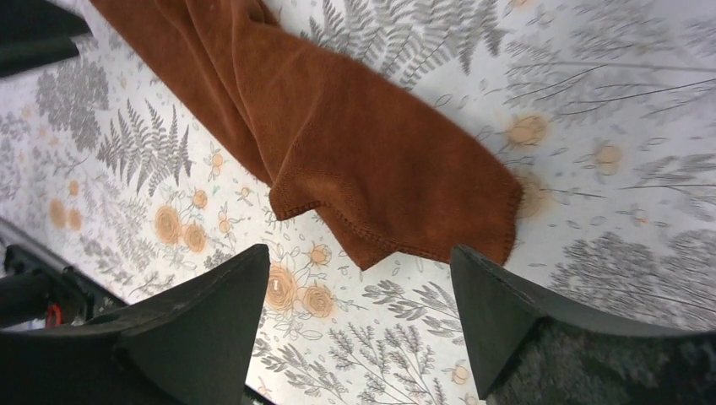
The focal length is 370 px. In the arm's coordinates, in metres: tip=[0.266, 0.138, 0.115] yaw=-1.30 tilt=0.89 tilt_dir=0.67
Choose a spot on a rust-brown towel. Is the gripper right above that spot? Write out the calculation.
Rust-brown towel: pixel (359, 155)
Going straight down, the gripper lands at: (428, 221)
Offset right in the picture: about -0.045 m
Offset up in the picture: about 0.044 m
Picture right, in the arm's axes = (cos(yaw), sin(yaw)) = (cos(-1.30), sin(-1.30)) = (0.267, -0.964)
Picture up, in the arm's axes = (-sin(yaw), cos(yaw)) = (0.964, 0.267)
Move = offset right * picture right + offset up * picture up = -0.045 * (0.267, -0.964) + 0.044 * (0.964, 0.267) = (0.030, 0.055) m
New position = tip + move = (0.266, 0.138) + (0.030, 0.055) = (0.296, 0.193) m
Distance to move = sqrt(0.030^2 + 0.055^2) = 0.063 m
Lined up (within 0.02 m)? 0.063 >= 0.02, so no
